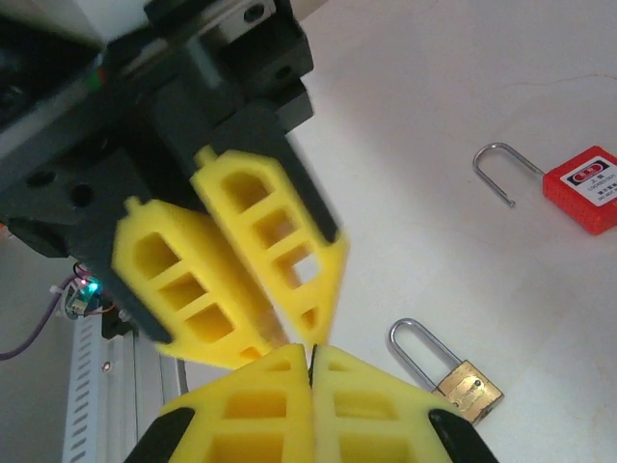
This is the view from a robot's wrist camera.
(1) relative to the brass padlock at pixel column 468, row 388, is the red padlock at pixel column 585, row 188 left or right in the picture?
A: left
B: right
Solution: B
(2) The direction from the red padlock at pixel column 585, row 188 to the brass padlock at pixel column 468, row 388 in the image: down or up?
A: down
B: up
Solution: A
